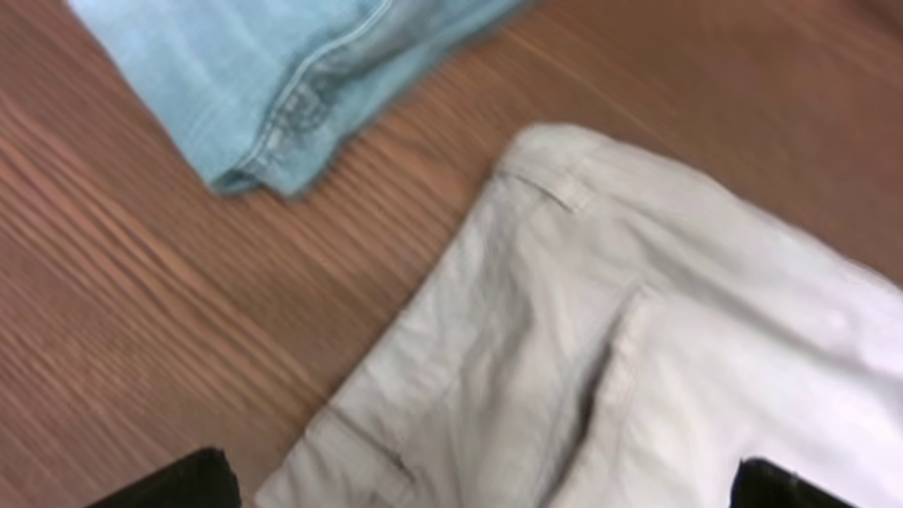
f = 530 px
> In the gripper's camera frame: up or down to point at the cloth at pixel <264, 75>?
up
> For alignment with the cloth at pixel <264, 75>, would you move the gripper left or right?
left
> How far ahead along the tool axis is the cloth at pixel <264, 75> from the TCP (millimeters)?
170 millimetres
